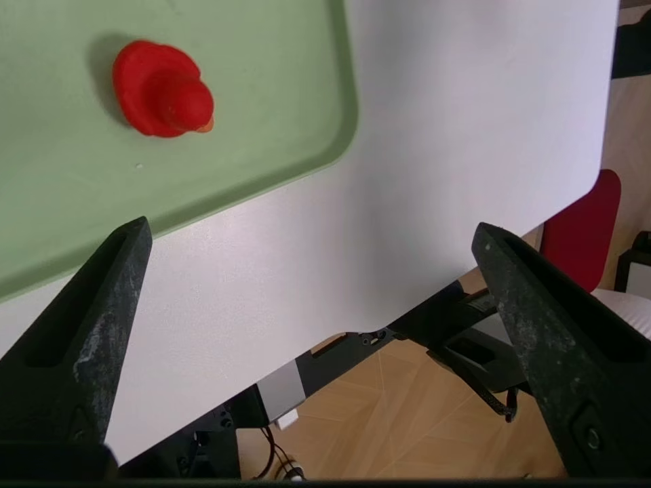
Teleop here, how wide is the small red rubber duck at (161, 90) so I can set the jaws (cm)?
roughly 4.5 centimeters

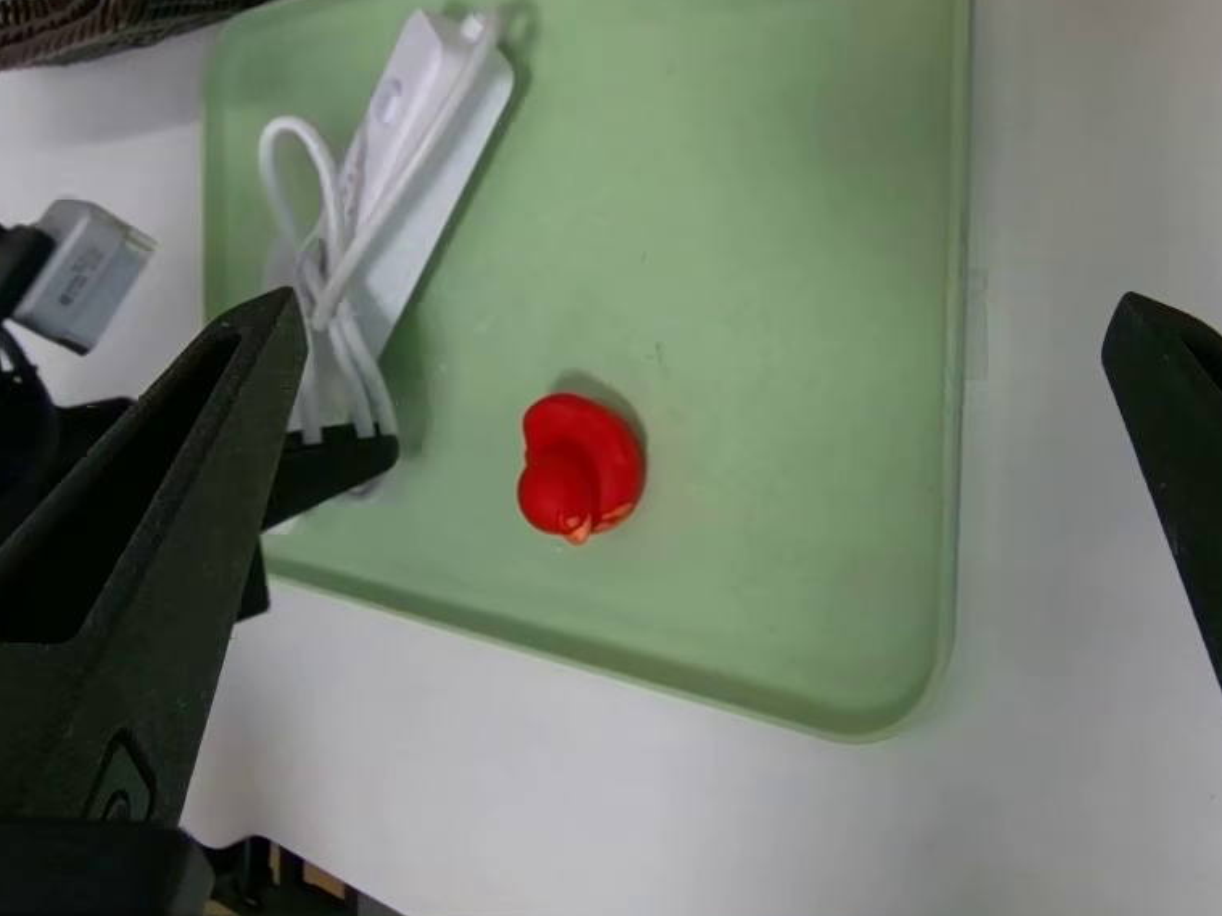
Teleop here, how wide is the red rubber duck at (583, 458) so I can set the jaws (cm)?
roughly 4.0 centimeters

